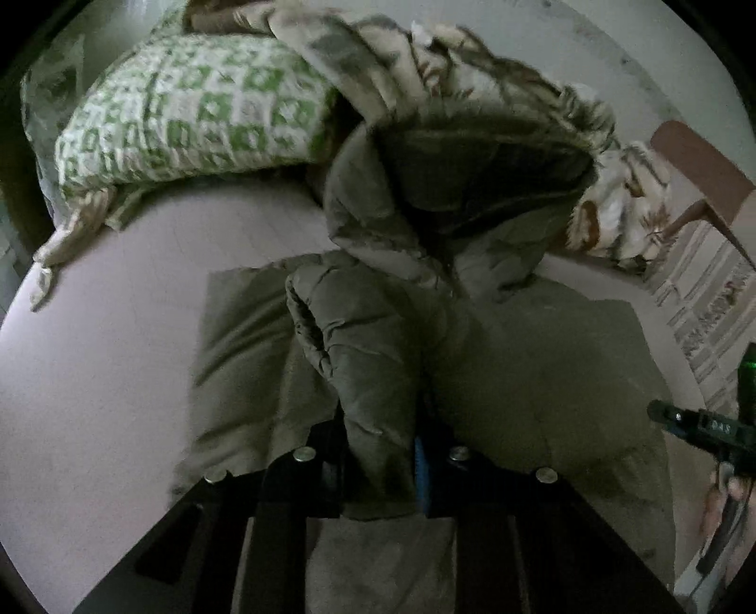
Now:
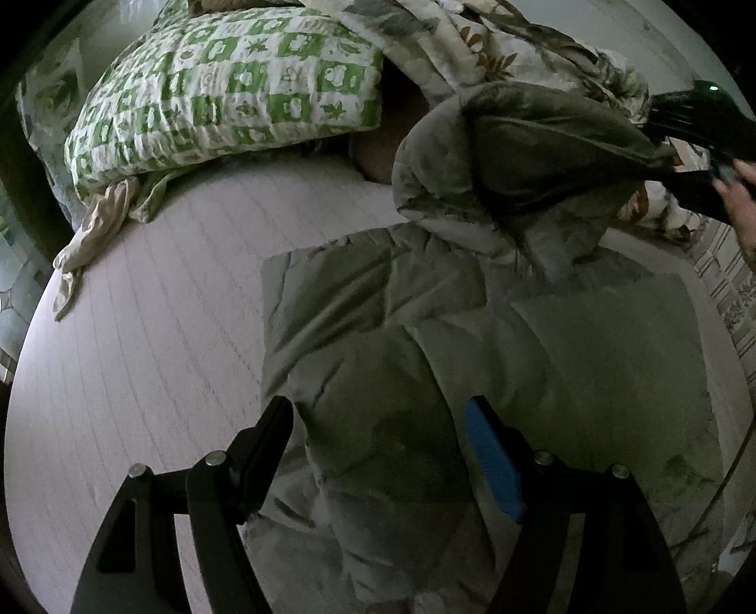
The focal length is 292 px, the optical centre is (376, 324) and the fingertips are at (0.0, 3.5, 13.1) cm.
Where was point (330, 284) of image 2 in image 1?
[254, 299]
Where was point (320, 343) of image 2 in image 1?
[236, 350]
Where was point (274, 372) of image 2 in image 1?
[199, 372]
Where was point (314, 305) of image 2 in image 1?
[237, 317]
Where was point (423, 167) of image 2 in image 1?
[347, 195]
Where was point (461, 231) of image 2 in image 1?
[385, 258]
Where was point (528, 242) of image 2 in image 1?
[456, 269]
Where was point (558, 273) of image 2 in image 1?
[483, 297]
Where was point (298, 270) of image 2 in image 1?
[230, 285]
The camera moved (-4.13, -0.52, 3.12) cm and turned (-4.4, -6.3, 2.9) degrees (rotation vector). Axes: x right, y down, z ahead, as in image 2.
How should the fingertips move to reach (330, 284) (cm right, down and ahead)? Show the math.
Same point in image 1: (254, 299)
Lens distortion: too large to triangulate
Depth by eye ≈ 17.1 cm
Right of the camera = (x - centre x) · depth / focal length = (330 - 376) · 17.1 / 292 = -2.7 cm
Down from the camera = (y - centre y) · depth / focal length = (284 - 324) · 17.1 / 292 = -2.3 cm
From the fingertips = (right, down, depth) - fingertips = (-2.7, -2.3, 17.1) - (0.0, 3.5, 13.1) = (-2.7, -5.8, 4.0) cm
If I closed now, would that point be between the fingertips? no
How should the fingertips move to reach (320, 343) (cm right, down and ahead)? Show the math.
Same point in image 1: (236, 350)
Lens distortion: too large to triangulate
Depth by eye ≈ 15.7 cm
Right of the camera = (x - centre x) · depth / focal length = (320 - 376) · 15.7 / 292 = -3.0 cm
Down from the camera = (y - centre y) · depth / focal length = (343 - 324) · 15.7 / 292 = 1.0 cm
From the fingertips = (right, down, depth) - fingertips = (-3.0, 1.0, 15.7) - (0.0, 3.5, 13.1) = (-3.0, -2.5, 2.6) cm
If I closed now, would that point be between the fingertips? no
